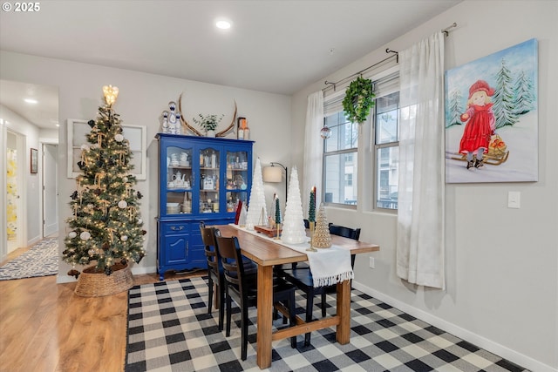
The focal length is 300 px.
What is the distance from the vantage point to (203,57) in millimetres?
3566

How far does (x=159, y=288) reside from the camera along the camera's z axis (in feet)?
11.4

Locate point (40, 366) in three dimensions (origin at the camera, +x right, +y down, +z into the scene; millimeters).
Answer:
(-1572, 1190, 1991)

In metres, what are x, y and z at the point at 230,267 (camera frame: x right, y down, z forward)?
(-0.35, 0.59, 2.16)

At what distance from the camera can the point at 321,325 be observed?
7.35 ft

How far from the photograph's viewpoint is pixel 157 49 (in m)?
3.33

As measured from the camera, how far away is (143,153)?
405 centimetres

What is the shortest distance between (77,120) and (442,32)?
13.4 feet

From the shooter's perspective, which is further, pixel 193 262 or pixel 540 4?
pixel 193 262

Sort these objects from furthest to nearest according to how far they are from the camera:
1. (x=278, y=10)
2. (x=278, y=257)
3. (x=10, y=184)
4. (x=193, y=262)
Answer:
(x=10, y=184)
(x=193, y=262)
(x=278, y=10)
(x=278, y=257)

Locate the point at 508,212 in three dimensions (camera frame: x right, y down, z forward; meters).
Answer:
(1.63, 0.19, 2.14)

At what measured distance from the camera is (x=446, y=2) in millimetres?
2463

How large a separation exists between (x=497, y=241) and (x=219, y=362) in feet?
7.08

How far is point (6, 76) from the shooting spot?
3.45 meters

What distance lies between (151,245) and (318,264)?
2.96 m

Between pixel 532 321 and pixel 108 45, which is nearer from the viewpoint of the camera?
pixel 532 321

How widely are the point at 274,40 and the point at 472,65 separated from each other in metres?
1.83

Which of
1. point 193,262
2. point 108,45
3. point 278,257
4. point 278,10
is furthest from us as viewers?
point 193,262

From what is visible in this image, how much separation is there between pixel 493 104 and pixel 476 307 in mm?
1541

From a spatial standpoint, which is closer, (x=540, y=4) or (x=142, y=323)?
(x=540, y=4)

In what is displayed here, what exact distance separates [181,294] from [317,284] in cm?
194

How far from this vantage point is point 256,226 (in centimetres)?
288

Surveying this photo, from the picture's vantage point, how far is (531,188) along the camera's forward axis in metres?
2.01
